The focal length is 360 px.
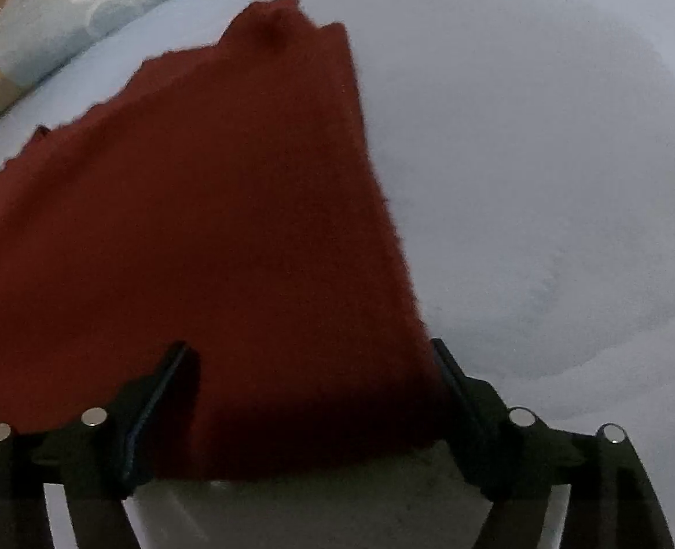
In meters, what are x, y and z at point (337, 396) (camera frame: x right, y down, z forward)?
(0.001, 0.034, 0.096)

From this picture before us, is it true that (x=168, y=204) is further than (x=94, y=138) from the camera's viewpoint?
No

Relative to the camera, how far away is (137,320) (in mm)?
122

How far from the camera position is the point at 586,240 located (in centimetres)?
11.6

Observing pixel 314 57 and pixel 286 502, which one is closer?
pixel 286 502

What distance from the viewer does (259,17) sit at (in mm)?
162

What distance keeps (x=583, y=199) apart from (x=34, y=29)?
0.706 meters

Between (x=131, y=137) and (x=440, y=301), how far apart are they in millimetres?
170

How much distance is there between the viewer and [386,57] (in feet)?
0.586

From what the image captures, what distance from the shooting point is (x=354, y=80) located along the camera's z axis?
166 mm

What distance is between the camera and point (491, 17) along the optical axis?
17.8 centimetres

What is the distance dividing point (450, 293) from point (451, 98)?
100 millimetres

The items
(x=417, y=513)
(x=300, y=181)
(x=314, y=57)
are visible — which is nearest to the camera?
(x=417, y=513)

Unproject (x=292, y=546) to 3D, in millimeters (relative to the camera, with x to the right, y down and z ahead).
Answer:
(-13, 95, 97)

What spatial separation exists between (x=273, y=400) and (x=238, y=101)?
0.425ft

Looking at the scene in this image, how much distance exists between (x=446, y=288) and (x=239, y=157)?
0.306 ft

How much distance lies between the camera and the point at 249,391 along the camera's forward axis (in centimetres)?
10.4

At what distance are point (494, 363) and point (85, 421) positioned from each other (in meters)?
0.119

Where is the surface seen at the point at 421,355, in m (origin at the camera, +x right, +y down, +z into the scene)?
(0.023, 0.022, 0.095)

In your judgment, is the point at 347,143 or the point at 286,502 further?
the point at 347,143

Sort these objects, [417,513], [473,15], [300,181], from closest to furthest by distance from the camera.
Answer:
1. [417,513]
2. [300,181]
3. [473,15]

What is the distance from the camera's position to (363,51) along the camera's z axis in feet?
0.608

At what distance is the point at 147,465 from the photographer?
66 millimetres
